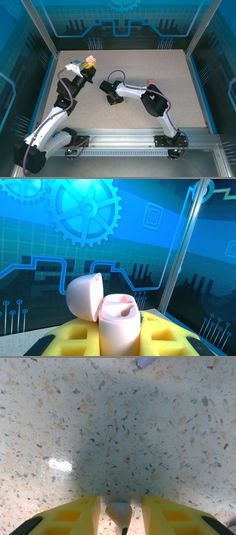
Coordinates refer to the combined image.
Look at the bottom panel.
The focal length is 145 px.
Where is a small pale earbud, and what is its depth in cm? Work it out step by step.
Pixel: (118, 512)
Edges: (113, 502), (129, 525)
Size in the image = √((129 − 113)² + (525 − 502)²) = 28 px
Physical size ≈ 1.6 cm
Distance from the camera = focal length × physical size / size in the image = 145 × 1.6 / 28 = 8.3 cm
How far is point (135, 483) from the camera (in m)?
0.09
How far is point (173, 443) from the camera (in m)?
0.08
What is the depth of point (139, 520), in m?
0.10
